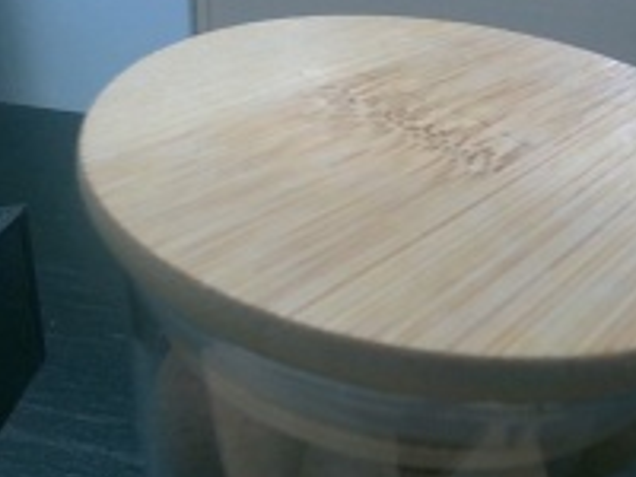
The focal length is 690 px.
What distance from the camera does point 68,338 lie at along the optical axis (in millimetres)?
167

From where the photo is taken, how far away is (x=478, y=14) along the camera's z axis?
135.9 centimetres

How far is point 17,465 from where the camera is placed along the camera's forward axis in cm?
13.9

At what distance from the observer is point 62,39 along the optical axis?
158.9 centimetres

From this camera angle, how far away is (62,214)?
0.208 m

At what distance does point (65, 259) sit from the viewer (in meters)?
0.191

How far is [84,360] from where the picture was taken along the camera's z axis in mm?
162

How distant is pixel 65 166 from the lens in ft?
0.756
